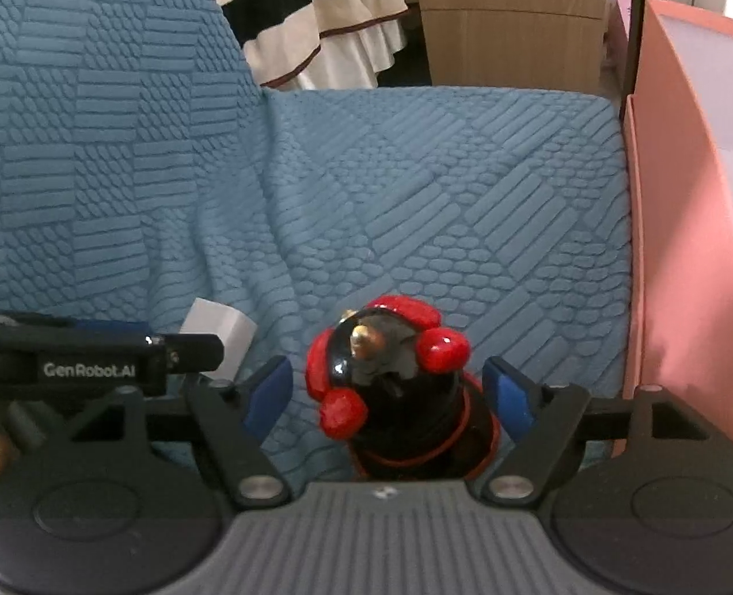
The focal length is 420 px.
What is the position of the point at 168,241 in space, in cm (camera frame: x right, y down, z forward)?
(-16.3, -4.3, 32.3)

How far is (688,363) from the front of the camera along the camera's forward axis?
110 mm

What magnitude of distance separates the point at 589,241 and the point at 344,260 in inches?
6.16

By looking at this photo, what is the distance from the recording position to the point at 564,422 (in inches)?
2.96

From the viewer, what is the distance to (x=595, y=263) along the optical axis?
0.23 m

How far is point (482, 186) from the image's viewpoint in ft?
0.93

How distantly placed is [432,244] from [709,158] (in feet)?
0.58

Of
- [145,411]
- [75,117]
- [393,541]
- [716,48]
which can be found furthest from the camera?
[75,117]

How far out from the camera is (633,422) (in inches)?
2.78

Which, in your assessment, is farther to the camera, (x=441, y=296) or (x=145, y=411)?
(x=441, y=296)

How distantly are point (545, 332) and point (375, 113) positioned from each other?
25.3 centimetres

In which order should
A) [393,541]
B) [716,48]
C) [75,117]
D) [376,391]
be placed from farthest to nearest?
[75,117]
[716,48]
[376,391]
[393,541]

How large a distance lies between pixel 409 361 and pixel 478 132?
0.25 m

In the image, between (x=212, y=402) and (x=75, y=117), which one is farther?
(x=75, y=117)

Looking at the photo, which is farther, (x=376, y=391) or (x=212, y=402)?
(x=376, y=391)

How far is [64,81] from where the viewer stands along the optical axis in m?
0.24

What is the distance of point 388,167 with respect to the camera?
317 millimetres

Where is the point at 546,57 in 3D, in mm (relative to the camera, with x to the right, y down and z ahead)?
(397, -527, 777)

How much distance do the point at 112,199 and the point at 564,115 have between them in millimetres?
385

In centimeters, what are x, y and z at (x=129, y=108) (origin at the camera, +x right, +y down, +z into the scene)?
(-20.9, -15.9, 30.4)

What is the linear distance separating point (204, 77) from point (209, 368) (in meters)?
0.30

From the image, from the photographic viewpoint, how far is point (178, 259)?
1.037 ft

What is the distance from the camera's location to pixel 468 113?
330mm
